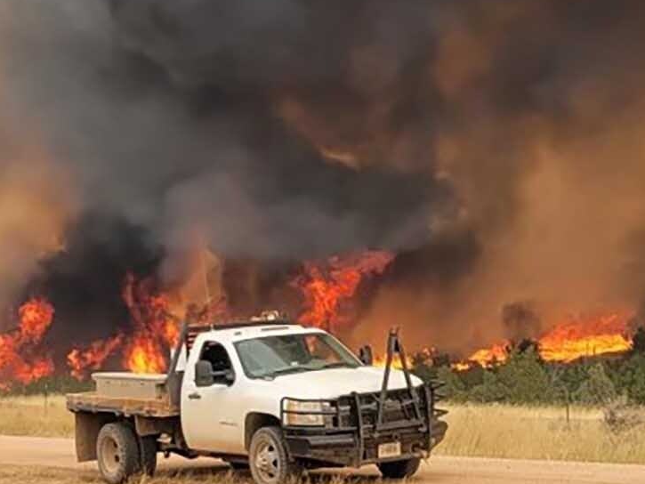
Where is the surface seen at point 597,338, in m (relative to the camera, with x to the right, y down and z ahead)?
(15.53, 5.45, 78.26)

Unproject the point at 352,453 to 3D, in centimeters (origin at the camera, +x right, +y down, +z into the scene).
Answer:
(31, 220, 1443)

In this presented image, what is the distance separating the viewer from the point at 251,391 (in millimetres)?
15268

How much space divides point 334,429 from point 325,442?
0.63 ft

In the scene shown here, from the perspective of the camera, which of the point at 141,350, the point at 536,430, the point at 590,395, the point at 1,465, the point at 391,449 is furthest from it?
the point at 141,350

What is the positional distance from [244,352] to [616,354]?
2446 inches

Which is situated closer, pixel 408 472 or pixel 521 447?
pixel 408 472

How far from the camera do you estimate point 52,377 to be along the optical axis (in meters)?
71.7

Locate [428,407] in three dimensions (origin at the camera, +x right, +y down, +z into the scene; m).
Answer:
(1.15, 1.79, 15.07)

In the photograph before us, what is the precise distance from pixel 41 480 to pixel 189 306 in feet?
161

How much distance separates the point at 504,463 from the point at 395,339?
466 centimetres

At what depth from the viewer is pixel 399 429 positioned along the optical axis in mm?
14833

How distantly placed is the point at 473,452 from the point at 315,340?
5297 mm

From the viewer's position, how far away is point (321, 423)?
14.5 m

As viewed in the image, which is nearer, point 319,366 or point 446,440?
point 319,366

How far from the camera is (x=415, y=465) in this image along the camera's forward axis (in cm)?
1576

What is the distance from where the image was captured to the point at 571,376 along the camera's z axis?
2206 inches

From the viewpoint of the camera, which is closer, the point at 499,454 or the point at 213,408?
the point at 213,408

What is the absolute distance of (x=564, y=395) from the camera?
4827 centimetres

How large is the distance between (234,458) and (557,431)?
8775mm

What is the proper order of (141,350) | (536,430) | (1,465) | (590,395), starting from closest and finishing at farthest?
(1,465) < (536,430) < (590,395) < (141,350)

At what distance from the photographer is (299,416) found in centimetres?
1461

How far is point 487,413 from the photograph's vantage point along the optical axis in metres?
30.9
